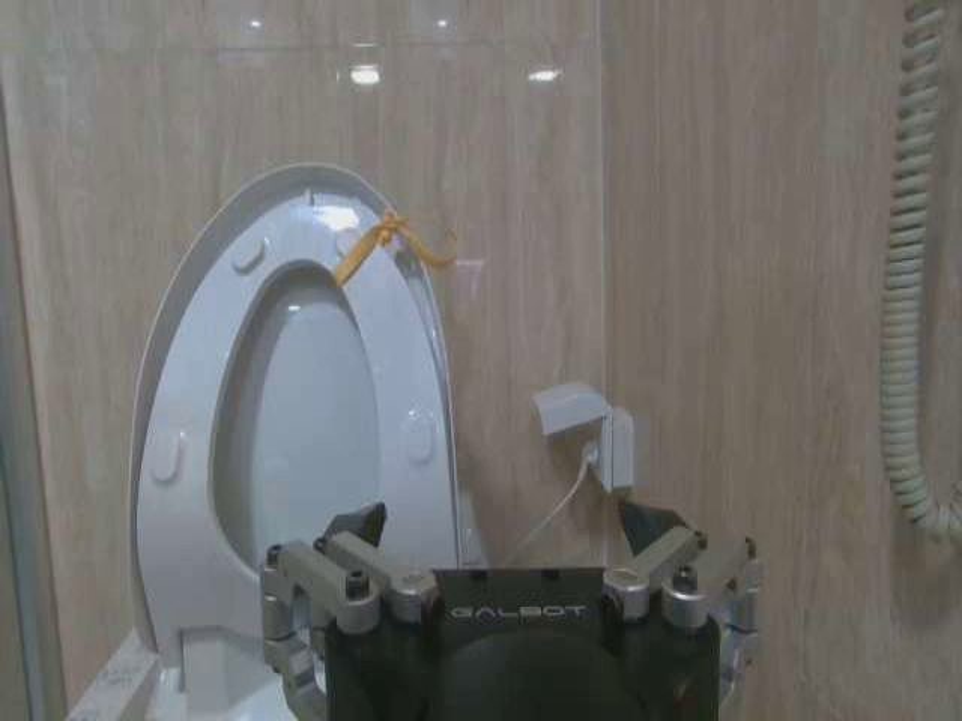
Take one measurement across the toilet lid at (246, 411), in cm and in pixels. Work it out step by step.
Actual size ~ 36.4 cm
Edges: (136, 420), (446, 397)
Size in the image = sqrt((446 - 136)**2 + (420 - 397)**2) = 311 px
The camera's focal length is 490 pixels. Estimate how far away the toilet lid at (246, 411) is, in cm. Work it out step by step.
Depth = focal length * actual size / size in the image = 490 * 36.4 / 311 = 57.4 cm
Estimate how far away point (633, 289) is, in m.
0.800
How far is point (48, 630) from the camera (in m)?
0.910
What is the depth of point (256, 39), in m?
0.864
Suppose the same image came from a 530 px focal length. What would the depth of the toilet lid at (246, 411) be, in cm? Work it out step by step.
Depth = focal length * actual size / size in the image = 530 * 36.4 / 311 = 62.0 cm
